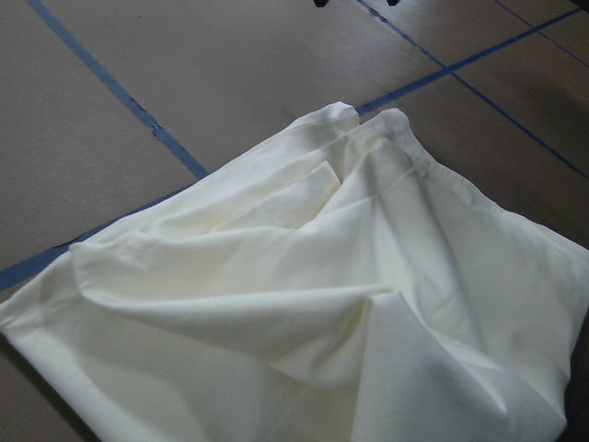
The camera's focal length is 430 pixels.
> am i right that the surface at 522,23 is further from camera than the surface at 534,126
Yes
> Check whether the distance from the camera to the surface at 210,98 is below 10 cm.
No
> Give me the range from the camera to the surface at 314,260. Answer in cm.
25.4
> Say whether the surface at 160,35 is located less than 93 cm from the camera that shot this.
Yes
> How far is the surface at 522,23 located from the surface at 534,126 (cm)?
39.5
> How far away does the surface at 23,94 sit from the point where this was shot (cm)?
28.1
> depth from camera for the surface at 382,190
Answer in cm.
30.5
